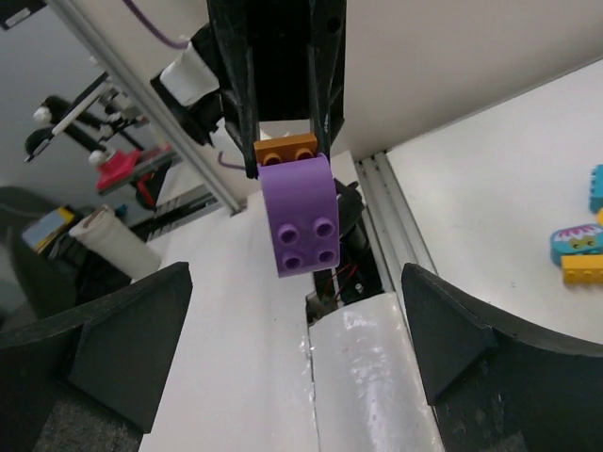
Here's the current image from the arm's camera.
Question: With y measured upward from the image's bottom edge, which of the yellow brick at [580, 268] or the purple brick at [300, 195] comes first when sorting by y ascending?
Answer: The yellow brick.

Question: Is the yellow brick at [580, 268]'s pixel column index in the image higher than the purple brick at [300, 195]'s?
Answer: Yes.

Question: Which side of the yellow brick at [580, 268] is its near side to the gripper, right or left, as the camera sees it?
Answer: Left.

